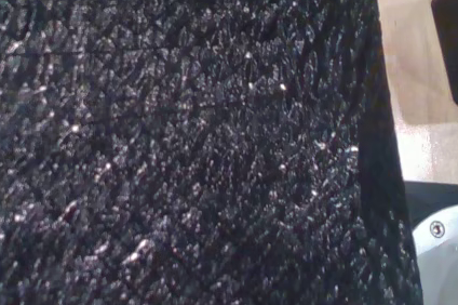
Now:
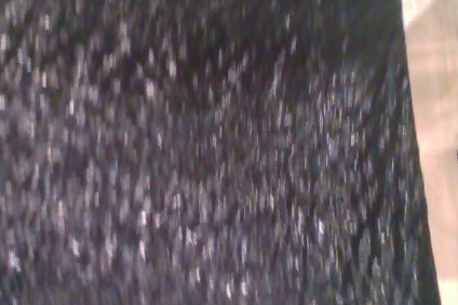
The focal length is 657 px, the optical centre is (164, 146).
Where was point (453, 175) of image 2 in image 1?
[425, 25]
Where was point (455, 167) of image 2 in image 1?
[428, 17]
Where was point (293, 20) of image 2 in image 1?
out of view
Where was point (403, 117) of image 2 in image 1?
out of view
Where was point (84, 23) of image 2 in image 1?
out of view
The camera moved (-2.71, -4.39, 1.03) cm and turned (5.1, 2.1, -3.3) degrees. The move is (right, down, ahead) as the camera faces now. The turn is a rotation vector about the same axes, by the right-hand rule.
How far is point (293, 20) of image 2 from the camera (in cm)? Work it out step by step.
In image 1: out of view, so can't triangulate
Depth by eye ≈ 28.5 cm
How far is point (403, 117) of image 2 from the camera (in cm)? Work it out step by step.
In image 1: out of view, so can't triangulate
Depth by eye ≈ 29.0 cm
